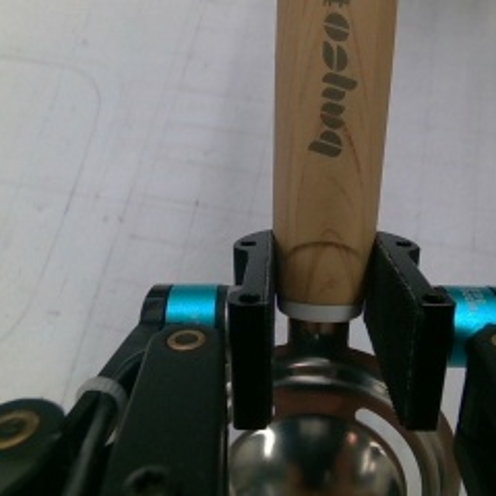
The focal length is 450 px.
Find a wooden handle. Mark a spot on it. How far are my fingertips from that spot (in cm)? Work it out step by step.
Where the fingertips would meet: at (319, 273), depth ~ 11.2 cm
Wooden handle: at (335, 38), depth ~ 7.5 cm
Ahead = object depth - fingertip depth = 7.5 - 11.2 = -3.7 cm
Right of the fingertips ~ -0.1 cm
Down from the fingertips ~ -4.2 cm
Distance = sqrt(ahead**2 + right**2 + down**2) = sqrt((-3.7)**2 + (-0.1)**2 + (-4.2)**2) = 5.6 cm
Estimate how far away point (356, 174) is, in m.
0.078
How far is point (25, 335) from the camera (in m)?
0.175
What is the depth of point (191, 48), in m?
0.226
